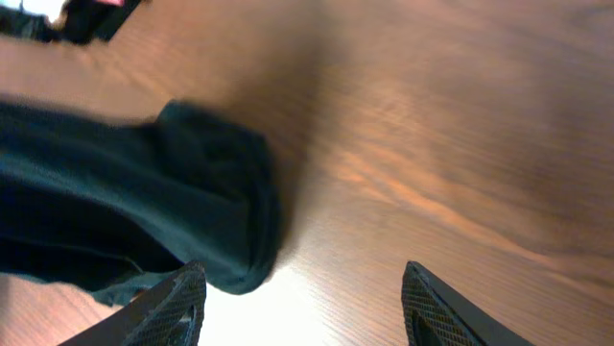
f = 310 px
Who's closer to the camera, the spot at (571,308) or the spot at (368,74)? Tell me briefly.
That would be the spot at (571,308).

From this vantage point, how far off is the spot at (522,161) in metres? Tell me briefly.
I'd say 0.302 m.

please estimate depth for the spot at (270,231)
Answer in metres. Tell me briefly.
Looks like 0.328 m.

Give me the range from the camera to the spot at (448,103). Answer in metres. Tell me briefly.
0.328 m from the camera.

What's the as-the-crow-flies distance from the spot at (448,103) to the spot at (368,74) in metres? Tell me briefly.
Somewhere around 0.091 m.

